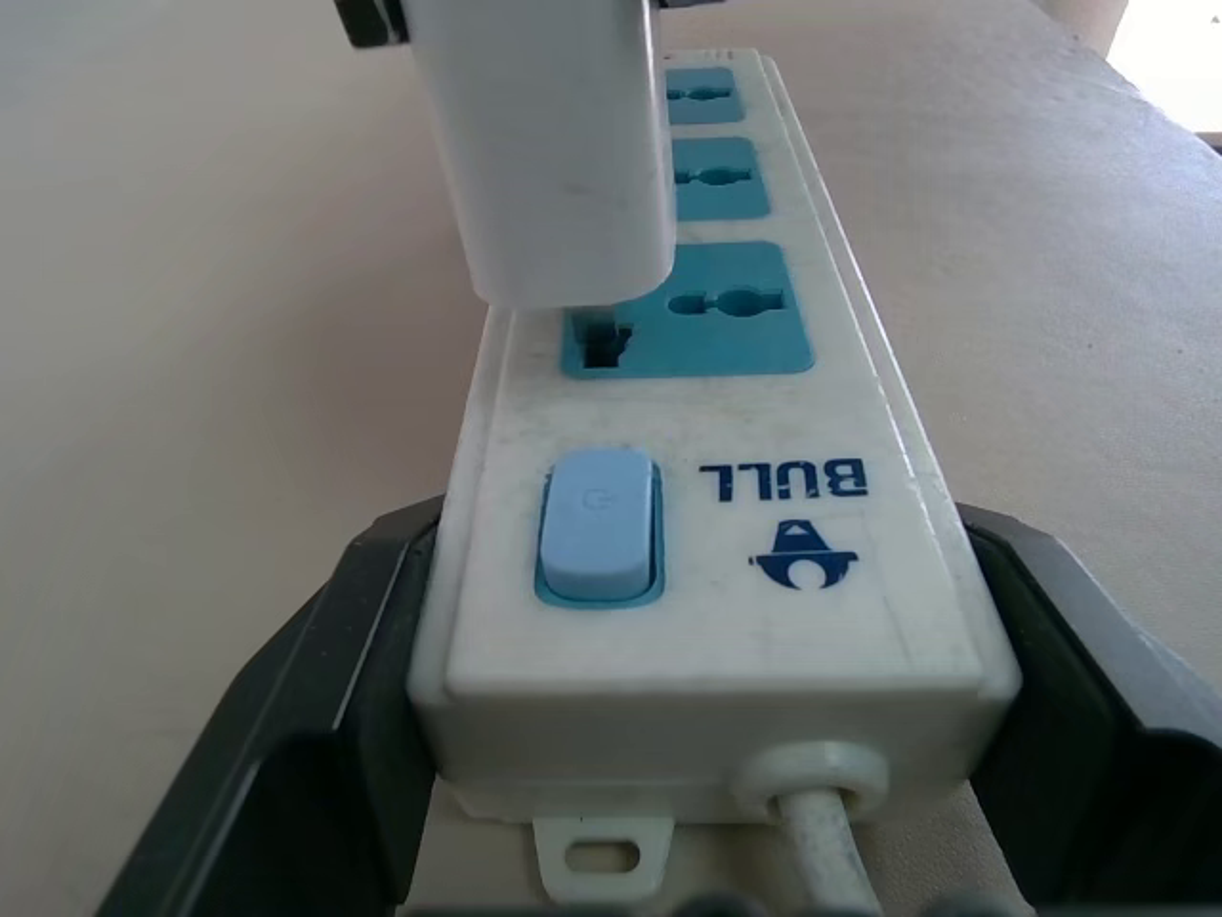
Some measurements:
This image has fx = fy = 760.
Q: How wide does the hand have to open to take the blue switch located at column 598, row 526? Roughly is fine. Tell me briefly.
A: Around 1 cm across.
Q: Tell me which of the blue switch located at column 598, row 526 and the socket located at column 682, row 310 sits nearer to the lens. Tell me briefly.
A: The blue switch is nearer.
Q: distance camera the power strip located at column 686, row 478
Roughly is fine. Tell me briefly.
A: About 8 cm from the camera.
